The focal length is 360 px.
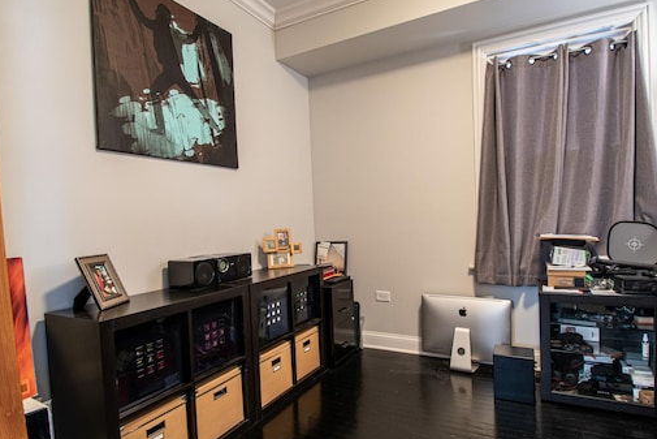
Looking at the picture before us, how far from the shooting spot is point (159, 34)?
7.16ft

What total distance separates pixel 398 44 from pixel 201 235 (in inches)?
85.9

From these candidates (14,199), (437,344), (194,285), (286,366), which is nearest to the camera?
(14,199)

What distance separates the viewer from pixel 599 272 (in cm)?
227

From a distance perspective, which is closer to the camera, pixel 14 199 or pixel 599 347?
pixel 14 199

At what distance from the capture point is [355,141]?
3.37m

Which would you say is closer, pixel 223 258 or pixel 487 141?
pixel 223 258

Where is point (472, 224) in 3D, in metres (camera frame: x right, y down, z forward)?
(1.20, 0.04, 2.88)

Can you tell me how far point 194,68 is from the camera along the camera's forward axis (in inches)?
93.7

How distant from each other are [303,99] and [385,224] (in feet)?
4.80

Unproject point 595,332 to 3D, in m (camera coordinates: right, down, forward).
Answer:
(1.72, 0.73, 2.18)

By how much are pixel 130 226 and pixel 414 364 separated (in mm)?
2285

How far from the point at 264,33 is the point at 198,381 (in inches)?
106

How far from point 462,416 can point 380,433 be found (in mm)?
528

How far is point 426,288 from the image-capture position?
307 cm

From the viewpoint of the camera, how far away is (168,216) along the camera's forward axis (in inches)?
87.2

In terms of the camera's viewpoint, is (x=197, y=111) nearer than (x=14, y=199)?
No

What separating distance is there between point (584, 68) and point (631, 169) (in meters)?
0.79

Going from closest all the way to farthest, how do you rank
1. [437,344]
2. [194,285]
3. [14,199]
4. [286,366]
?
[14,199], [194,285], [286,366], [437,344]

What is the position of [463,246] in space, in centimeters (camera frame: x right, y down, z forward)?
(114, 23, 292)

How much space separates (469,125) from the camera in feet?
9.47

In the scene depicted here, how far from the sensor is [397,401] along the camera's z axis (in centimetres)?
227

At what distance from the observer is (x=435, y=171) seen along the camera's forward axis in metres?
3.03
